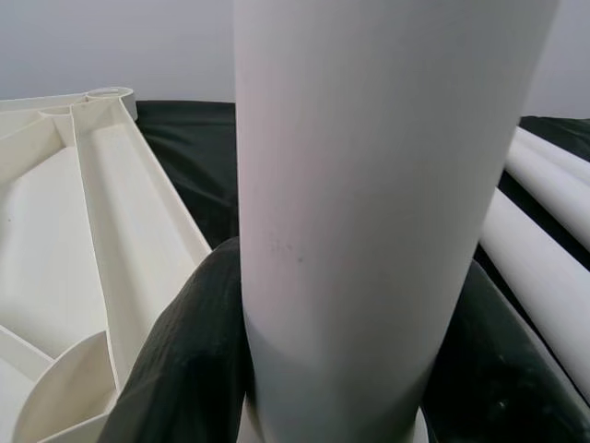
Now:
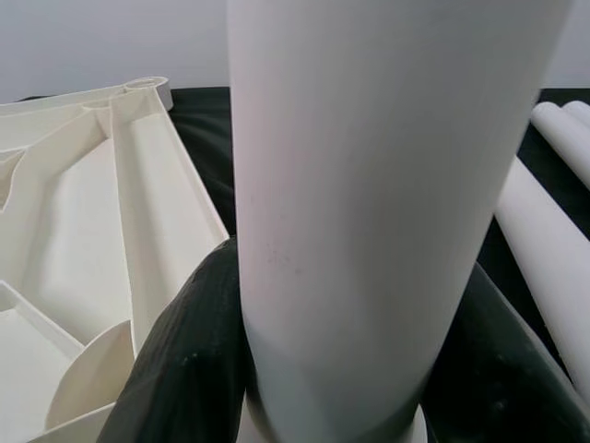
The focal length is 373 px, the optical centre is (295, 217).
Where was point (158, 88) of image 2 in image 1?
[123, 98]
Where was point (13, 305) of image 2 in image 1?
out of view
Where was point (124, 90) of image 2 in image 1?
[86, 99]
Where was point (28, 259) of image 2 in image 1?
out of view
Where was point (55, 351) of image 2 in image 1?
[11, 369]
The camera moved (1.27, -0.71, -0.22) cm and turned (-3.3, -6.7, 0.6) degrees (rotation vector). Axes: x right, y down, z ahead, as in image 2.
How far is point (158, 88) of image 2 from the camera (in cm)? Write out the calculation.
Same point in image 1: (123, 98)
Lens distortion: small
Without the rotation = (123, 98) rotated by (3.3, 6.7, -0.6) degrees = (169, 81)
Disparity in x = 169 - 158 = 11 px
Pixels from centre = 169 - 295 = -126 px
Depth = (focal length · move right - pixels from centre · move ahead) / disparity = (373 · 1.27 - (-126) · (-0.22)) / 11 = (473.71 - 27.72) / 11 = 445.99 / 11 = 40.5 cm
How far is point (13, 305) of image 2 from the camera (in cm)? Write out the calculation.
Same point in image 1: out of view, so can't triangulate
Depth by eye ≈ 19.3 cm
